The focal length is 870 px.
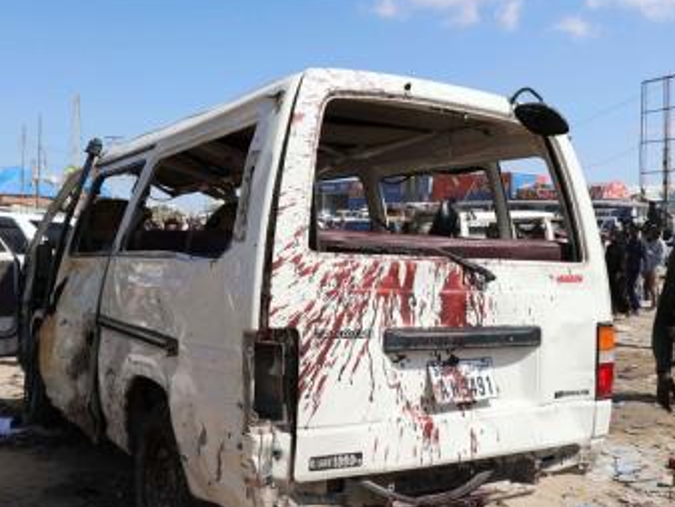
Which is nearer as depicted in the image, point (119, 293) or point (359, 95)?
point (359, 95)

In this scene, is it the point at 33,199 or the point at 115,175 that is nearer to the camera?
the point at 115,175

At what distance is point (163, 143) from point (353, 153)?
131cm

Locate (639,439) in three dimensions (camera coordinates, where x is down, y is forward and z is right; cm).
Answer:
(148, 681, 240)

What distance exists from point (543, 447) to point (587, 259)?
887mm

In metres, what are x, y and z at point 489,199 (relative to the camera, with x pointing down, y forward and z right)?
(-0.35, 5.50, 0.98)

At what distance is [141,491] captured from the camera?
4.22m

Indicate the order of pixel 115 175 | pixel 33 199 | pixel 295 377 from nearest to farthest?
pixel 295 377 → pixel 115 175 → pixel 33 199

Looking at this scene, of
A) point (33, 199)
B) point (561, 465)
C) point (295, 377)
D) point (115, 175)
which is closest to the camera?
point (295, 377)

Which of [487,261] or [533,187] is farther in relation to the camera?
[533,187]

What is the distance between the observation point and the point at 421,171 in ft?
17.5

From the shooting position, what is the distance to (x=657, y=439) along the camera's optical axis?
6.80m

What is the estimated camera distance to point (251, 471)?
310cm

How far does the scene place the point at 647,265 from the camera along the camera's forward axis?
1756 centimetres

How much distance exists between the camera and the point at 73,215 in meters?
5.84

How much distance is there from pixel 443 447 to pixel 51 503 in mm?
2785

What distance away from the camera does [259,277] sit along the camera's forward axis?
310 cm

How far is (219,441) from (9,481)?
290cm

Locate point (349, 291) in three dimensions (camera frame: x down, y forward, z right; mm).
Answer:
(140, 3232, 47)

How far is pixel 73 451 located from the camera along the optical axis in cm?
629

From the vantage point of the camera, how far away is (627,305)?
16210mm

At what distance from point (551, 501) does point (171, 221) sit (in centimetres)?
286

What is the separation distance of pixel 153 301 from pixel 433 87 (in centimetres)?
159
